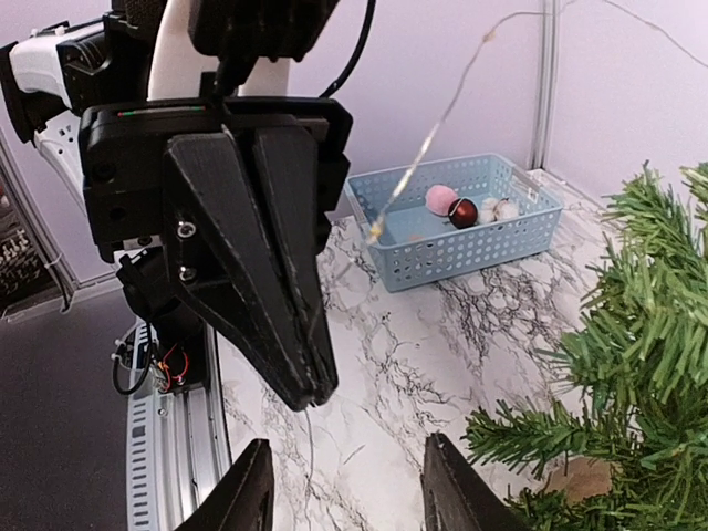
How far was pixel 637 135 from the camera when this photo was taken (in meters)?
0.513

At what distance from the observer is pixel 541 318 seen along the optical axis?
0.442 meters

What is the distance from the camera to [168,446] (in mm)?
360

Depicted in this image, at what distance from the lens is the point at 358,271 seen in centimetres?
55.8

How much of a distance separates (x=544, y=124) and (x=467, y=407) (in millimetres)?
672

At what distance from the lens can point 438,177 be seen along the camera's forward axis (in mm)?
646

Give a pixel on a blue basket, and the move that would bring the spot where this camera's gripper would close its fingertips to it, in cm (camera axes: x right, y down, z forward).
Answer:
[443,260], offset (12.9, -5.5, 40.0)

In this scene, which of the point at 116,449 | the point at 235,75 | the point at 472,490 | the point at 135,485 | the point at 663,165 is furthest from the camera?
the point at 663,165

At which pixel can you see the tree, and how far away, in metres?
(642,365), 0.085 metres

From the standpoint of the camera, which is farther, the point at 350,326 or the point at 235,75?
the point at 350,326

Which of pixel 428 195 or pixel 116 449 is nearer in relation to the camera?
pixel 116 449

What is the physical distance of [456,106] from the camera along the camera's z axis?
0.672 metres

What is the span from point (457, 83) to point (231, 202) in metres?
0.679

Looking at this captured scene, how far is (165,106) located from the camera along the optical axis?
106 mm

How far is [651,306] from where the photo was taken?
0.085 meters

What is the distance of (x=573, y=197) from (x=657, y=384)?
0.703 metres

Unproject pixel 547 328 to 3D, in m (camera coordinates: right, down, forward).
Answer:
(0.254, 0.082, 0.428)

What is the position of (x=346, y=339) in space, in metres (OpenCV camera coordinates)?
(0.003, 0.093, 0.461)

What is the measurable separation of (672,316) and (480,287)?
432 millimetres
